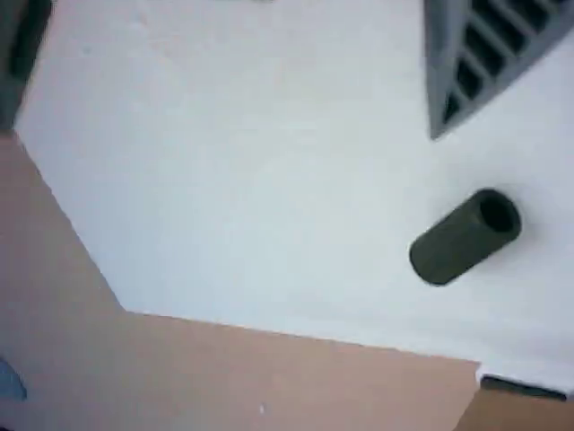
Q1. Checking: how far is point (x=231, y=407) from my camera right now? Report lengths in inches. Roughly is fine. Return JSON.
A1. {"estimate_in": 10}

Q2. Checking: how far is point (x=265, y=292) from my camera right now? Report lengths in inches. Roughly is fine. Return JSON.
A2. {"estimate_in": 9}

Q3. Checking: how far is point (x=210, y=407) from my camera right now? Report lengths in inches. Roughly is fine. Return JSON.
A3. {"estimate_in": 10}

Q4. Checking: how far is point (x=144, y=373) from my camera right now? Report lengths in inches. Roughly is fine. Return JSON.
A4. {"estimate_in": 10}

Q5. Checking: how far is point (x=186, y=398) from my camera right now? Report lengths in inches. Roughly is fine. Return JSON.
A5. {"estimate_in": 10}

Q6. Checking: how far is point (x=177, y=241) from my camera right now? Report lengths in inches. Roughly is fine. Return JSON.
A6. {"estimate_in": 10}

